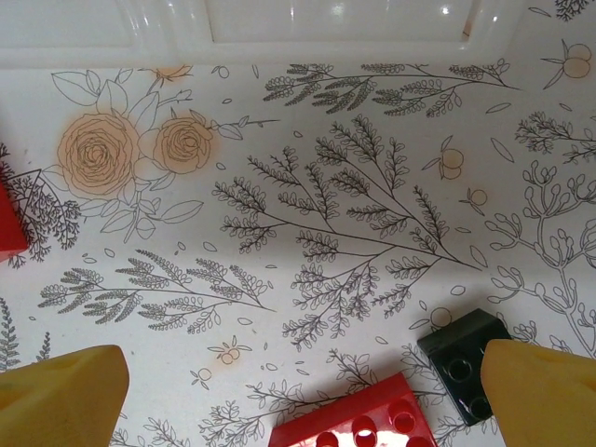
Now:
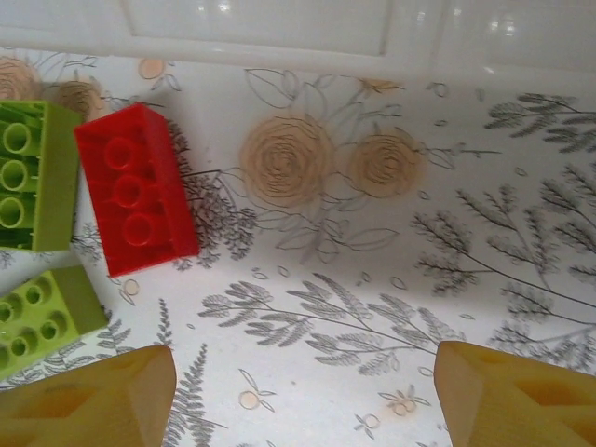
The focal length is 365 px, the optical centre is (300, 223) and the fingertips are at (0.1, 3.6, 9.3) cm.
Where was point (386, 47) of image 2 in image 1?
[131, 39]
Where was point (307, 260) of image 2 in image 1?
[129, 239]
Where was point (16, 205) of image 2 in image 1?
out of view
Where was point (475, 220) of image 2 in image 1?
[266, 181]
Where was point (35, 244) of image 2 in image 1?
out of view
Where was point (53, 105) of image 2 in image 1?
out of view
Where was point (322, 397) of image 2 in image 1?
[159, 360]
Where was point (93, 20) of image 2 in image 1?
out of view
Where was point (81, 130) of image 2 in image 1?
out of view
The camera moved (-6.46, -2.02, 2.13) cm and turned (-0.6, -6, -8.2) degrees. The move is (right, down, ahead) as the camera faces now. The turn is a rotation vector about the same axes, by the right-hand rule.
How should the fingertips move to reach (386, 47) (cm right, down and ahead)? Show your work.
Match in image 1: (131, 39)
Lens distortion: small
Corrected for the turn = (131, 39) rotated by (0.6, 6, 8.2) degrees = (201, 22)
Disparity in x = 201 - 386 = -185 px
Pixels from centre = 201 - 300 = -99 px
Depth = (focal length * move right - pixels from centre * move ahead) / disparity = (365 * (-6.46) - (-99) * 2.13) / (-185) = (-2357.9 - (-210.87)) / (-185) = -2147.03 / (-185) = 11.6 cm
Right of the camera = (x - centre x) * depth / focal length = (386 - 300) * 11.6 / 365 = 2.7 cm
Down from the camera = (y - centre y) * depth / focal length = (47 - 223) * 11.6 / 365 = -5.6 cm
From the fingertips = (right, down, depth) - fingertips = (2.7, -5.6, 11.6) - (0.1, 3.6, 9.3) = (2.6, -9.2, 2.3) cm
Between the fingers? no
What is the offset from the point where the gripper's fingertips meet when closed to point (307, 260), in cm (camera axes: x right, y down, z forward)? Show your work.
Match in image 1: (129, 239)
Lens distortion: small
Corrected for the turn = (129, 239) rotated by (0.6, 6, 8.2) degrees = (173, 214)
Disparity in x = 173 - 307 = -134 px
Pixels from centre = 173 - 300 = -127 px
Depth = (focal length * move right - pixels from centre * move ahead) / disparity = (365 * (-6.46) - (-127) * 2.13) / (-134) = (-2357.9 - (-270.51)) / (-134) = -2087.39 / (-134) = 15.6 cm
Right of the camera = (x - centre x) * depth / focal length = (307 - 300) * 15.6 / 365 = 0.3 cm
Down from the camera = (y - centre y) * depth / focal length = (260 - 223) * 15.6 / 365 = 1.6 cm
From the fingertips = (right, down, depth) - fingertips = (0.3, 1.6, 15.6) - (0.1, 3.6, 9.3) = (0.2, -2.0, 6.3) cm
Between the fingers? no
